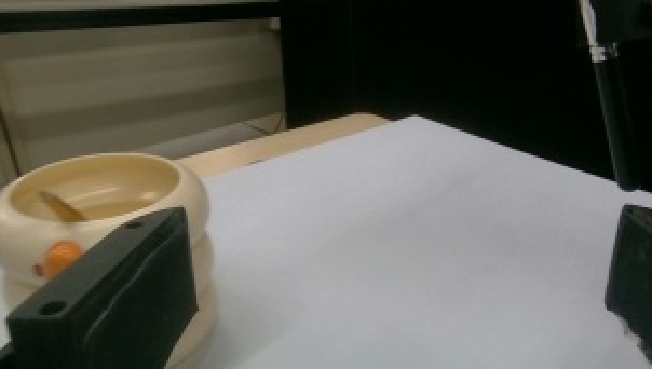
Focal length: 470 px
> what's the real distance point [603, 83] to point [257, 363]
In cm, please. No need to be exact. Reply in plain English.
~24 cm
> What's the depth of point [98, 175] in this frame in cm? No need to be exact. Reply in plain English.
Its depth is about 28 cm.
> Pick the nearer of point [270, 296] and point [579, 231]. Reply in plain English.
Point [270, 296] is the nearer one.
